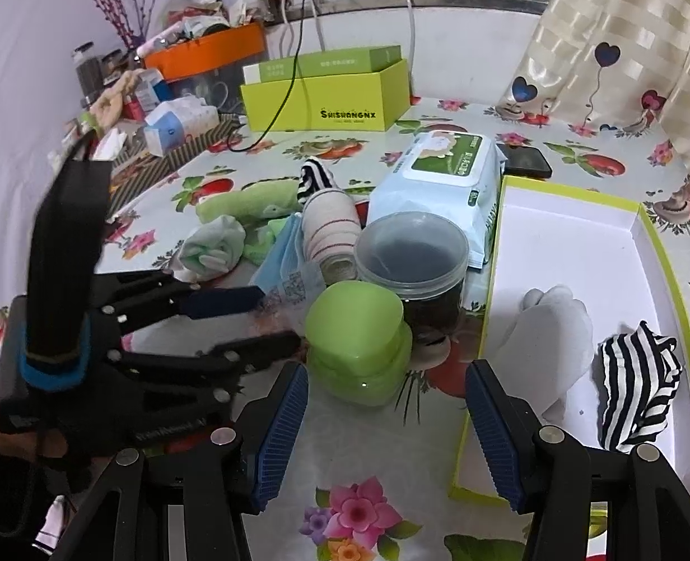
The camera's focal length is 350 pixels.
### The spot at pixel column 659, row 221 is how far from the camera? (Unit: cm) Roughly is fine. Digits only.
26

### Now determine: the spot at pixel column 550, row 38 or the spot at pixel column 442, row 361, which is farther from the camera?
spot at pixel column 550, row 38

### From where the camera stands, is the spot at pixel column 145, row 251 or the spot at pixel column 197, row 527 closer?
spot at pixel column 197, row 527

